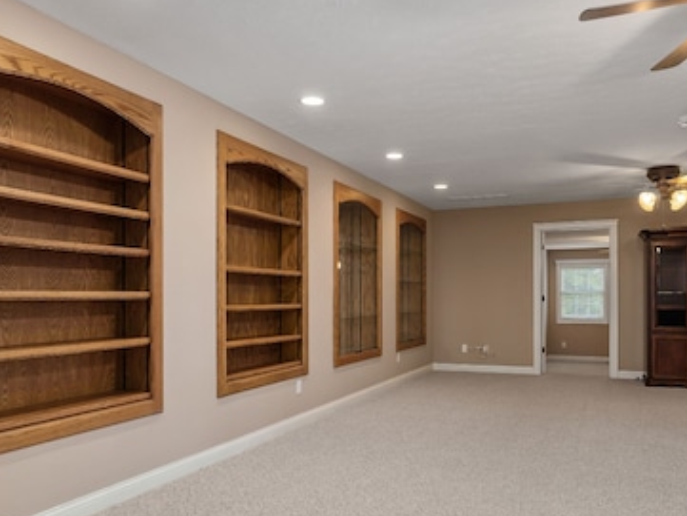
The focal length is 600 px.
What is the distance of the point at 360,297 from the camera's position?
267 inches

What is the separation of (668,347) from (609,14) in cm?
612

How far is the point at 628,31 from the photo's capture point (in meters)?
2.97

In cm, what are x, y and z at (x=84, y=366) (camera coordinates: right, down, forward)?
(-148, 63, 348)

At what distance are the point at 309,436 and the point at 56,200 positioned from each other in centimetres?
272

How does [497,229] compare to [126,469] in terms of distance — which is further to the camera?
[497,229]

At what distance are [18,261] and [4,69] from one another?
0.94 meters

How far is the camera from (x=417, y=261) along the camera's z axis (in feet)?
28.1

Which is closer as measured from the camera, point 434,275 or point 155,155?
point 155,155

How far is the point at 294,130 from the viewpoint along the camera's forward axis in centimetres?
493

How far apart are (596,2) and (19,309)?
316 cm

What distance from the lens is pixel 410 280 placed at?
27.3 feet

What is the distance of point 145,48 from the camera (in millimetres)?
3375

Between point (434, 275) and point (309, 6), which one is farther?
point (434, 275)

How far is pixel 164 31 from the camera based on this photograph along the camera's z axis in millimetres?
3144

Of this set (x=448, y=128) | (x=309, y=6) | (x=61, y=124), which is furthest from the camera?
(x=448, y=128)

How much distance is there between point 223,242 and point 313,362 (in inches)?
68.1

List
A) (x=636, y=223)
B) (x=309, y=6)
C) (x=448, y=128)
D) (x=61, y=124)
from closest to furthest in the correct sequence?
(x=309, y=6)
(x=61, y=124)
(x=448, y=128)
(x=636, y=223)

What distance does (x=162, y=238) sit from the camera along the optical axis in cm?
368

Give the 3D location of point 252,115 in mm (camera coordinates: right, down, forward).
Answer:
(-675, -1059, 4527)

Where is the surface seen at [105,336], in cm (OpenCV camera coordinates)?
(-141, 47, 359)

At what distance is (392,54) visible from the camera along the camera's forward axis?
3327 mm

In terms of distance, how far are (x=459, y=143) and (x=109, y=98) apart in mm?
2963
